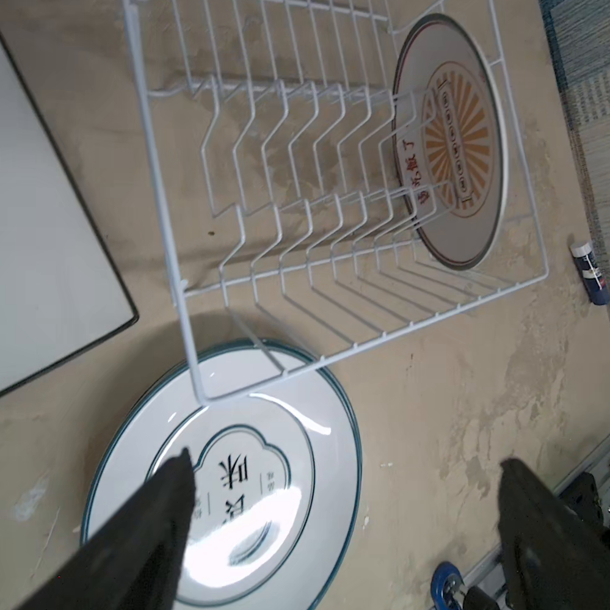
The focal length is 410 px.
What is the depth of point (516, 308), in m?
0.540
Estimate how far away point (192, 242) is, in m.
0.330
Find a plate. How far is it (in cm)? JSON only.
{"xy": [272, 445], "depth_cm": 33.2}
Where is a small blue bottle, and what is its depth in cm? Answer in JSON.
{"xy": [582, 251], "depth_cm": 61.2}
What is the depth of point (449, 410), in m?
0.454
